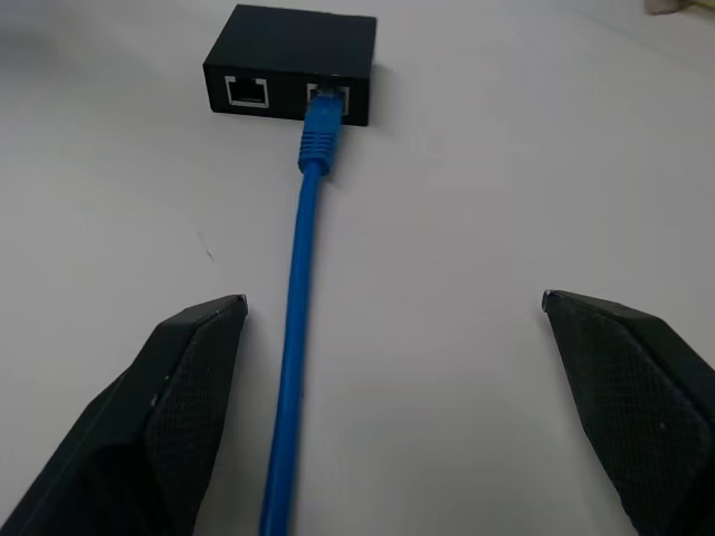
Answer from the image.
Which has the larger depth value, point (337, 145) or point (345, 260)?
Farther: point (337, 145)
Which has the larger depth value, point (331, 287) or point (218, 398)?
Farther: point (331, 287)
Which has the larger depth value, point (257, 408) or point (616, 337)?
Farther: point (257, 408)
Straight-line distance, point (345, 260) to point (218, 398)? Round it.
Around 0.05 meters, point to point.
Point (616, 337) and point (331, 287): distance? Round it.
That's roughly 0.07 meters.
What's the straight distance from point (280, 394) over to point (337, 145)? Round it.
It comes to 0.09 meters.
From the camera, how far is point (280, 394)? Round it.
It's 0.10 meters away.
